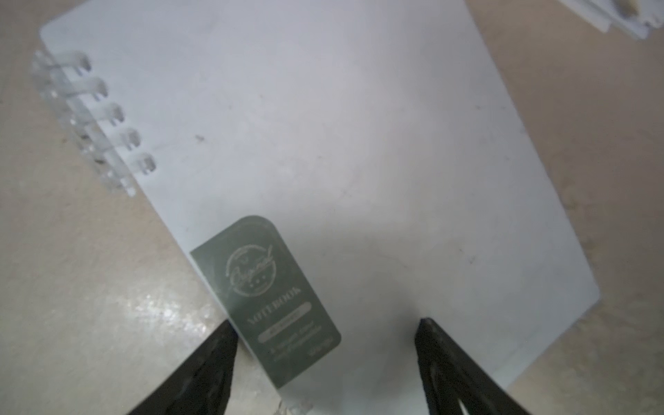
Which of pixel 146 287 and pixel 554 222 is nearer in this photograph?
pixel 146 287

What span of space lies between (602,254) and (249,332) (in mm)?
184

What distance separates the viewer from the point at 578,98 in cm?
11.8

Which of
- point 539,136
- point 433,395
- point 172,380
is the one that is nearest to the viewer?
point 172,380

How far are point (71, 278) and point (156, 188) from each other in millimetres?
49

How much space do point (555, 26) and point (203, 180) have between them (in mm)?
175

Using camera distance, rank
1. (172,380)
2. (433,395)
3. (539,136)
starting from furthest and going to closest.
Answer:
(539,136)
(433,395)
(172,380)

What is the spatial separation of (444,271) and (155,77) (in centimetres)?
14.0

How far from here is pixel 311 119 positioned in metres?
0.094

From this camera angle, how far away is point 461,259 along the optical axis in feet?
0.362

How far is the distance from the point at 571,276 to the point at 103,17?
23.1 cm

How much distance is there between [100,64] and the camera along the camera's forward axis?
0.082 m

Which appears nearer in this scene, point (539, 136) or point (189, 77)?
point (189, 77)

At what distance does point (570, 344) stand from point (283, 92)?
0.188 m

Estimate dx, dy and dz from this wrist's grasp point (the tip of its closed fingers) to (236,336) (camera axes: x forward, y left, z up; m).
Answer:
(-0.002, 0.037, 0.002)

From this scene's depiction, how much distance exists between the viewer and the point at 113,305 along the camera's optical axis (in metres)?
0.094

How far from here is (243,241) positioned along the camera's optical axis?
0.093 metres

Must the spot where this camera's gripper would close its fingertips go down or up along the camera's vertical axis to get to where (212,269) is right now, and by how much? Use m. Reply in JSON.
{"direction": "up", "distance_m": 0.027}

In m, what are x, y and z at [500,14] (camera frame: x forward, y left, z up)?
(0.109, -0.081, 0.083)

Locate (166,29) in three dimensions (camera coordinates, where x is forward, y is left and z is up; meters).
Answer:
(0.084, 0.058, 0.060)

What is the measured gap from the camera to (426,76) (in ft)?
0.337

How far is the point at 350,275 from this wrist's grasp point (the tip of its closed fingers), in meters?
0.025

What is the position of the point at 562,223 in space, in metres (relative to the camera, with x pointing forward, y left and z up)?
(0.119, -0.120, -0.008)

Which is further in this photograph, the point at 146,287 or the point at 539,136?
the point at 539,136

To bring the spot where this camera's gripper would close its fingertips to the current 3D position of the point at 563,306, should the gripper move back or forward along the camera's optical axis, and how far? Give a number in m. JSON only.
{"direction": "forward", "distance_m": 0.027}

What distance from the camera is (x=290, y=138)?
0.303ft

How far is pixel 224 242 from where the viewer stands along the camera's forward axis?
3.64 inches
